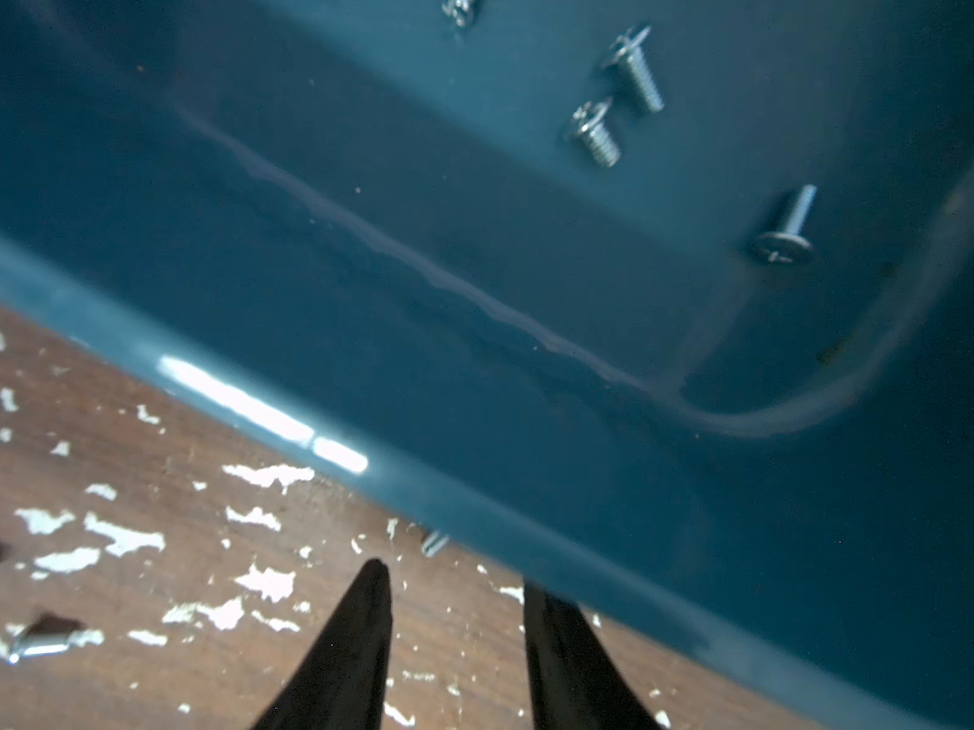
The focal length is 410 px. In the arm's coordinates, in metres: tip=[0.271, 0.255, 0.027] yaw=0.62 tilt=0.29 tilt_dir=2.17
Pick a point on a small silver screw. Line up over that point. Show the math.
Small silver screw: pixel (464, 16)
Going straight down, the gripper lands at: (455, 531)
Gap right in the picture ≈ 0.001 m
Gap up in the picture ≈ 0.117 m
Picture right, in the arm's axes = (cos(yaw), sin(yaw)) = (cos(0.62), sin(0.62)) = (0.814, 0.581)
Picture up, in the arm's axes = (-sin(yaw), cos(yaw)) = (-0.581, 0.814)
Move = gap right × picture right + gap up × picture up = 0.001 × (0.814, 0.581) + 0.117 × (-0.581, 0.814) = (-0.067, 0.096) m
Target = tip + move = (0.271, 0.255) + (-0.067, 0.096) = (0.204, 0.351) m
Length of the move = √((-0.067)² + 0.096²) = 0.117 m
Lined up already (within 0.02 m)? 0.117 ≥ 0.02, so no
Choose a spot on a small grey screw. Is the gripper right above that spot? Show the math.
Small grey screw: pixel (587, 124)
Going straight down, the gripper lands at: (455, 531)
Gap right in the picture ≈ 0.028 m
Gap up in the picture ≈ 0.096 m
Picture right, in the arm's axes = (cos(yaw), sin(yaw)) = (cos(0.62), sin(0.62)) = (0.814, 0.581)
Picture up, in the arm's axes = (-sin(yaw), cos(yaw)) = (-0.581, 0.814)
Move = gap right × picture right + gap up × picture up = 0.028 × (0.814, 0.581) + 0.096 × (-0.581, 0.814) = (-0.033, 0.094) m
Target = tip + move = (0.271, 0.255) + (-0.033, 0.094) = (0.238, 0.349) m
Length of the move = √((-0.033)² + 0.094²) = 0.100 m
Lined up (within 0.02 m)? 0.100 ≥ 0.02, so no
